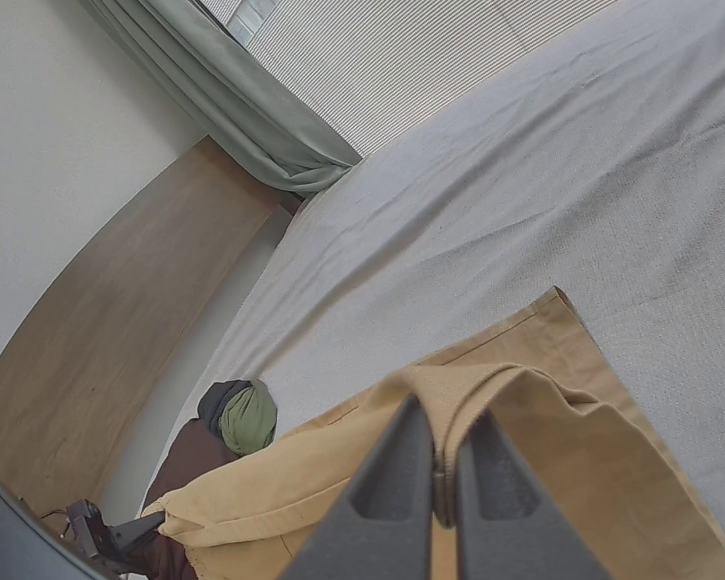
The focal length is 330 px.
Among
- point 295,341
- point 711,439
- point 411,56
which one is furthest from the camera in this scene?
point 411,56

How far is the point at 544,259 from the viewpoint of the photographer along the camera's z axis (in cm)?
27.5

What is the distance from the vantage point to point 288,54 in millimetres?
1004

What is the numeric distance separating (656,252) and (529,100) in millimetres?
437

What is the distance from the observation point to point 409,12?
2.575 ft

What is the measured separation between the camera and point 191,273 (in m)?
1.052

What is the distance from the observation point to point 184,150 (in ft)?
3.797

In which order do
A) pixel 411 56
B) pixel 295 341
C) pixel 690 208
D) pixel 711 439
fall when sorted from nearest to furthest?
pixel 711 439, pixel 690 208, pixel 295 341, pixel 411 56

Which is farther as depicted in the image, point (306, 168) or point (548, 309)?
point (306, 168)

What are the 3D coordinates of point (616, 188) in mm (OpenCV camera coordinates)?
(235, -87, 241)

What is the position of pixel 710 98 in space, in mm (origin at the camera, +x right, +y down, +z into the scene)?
(345, -178, 177)

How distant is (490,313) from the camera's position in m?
0.295

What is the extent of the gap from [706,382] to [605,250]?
135 millimetres

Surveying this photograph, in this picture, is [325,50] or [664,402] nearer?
[664,402]

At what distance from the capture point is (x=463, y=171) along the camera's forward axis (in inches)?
18.80

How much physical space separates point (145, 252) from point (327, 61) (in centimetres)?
85.6

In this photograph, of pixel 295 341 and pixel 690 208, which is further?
pixel 295 341

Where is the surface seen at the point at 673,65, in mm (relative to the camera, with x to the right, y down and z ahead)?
(384, -270, 235)

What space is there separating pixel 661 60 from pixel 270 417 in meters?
0.754

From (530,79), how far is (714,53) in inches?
15.63

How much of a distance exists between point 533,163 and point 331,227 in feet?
1.892

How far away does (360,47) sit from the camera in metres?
0.917

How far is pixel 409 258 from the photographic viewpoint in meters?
0.465
